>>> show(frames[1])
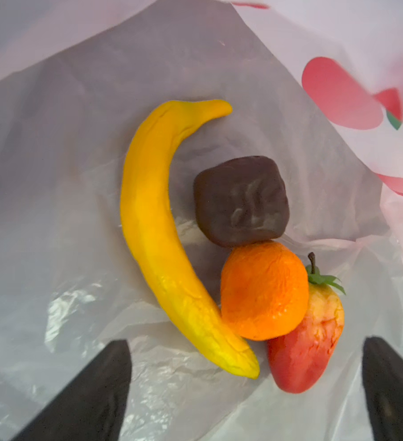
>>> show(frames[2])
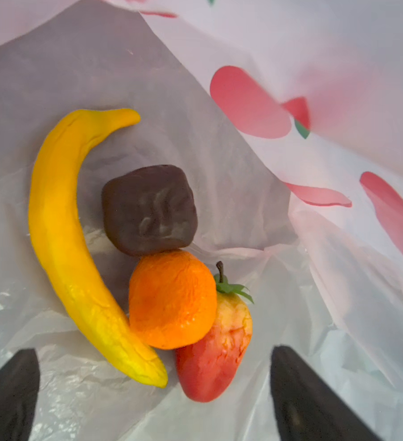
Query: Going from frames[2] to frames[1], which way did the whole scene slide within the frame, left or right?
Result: Right
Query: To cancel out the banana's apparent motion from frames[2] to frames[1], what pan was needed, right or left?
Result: Right
